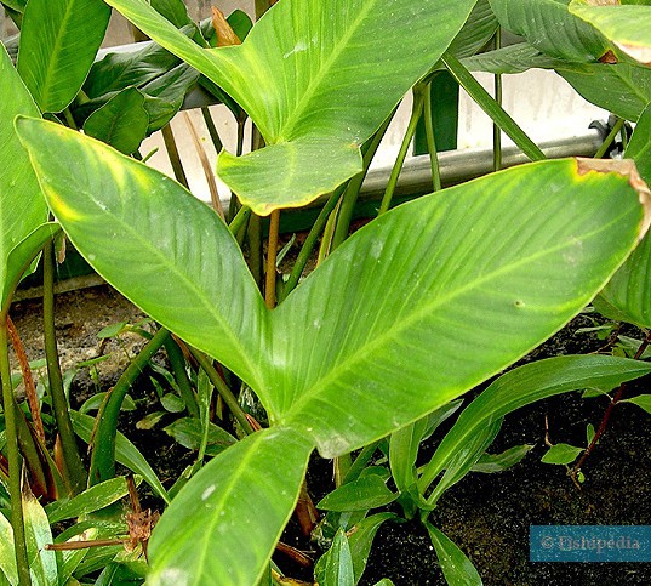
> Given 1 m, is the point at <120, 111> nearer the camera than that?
Yes.
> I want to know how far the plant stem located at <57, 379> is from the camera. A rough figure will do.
0.75 m.
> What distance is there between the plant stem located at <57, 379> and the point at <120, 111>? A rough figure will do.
0.18 m.
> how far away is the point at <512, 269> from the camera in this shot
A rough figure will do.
0.45 m.
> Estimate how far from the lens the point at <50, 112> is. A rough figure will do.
0.68 m.
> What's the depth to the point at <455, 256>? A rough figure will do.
0.46 m.
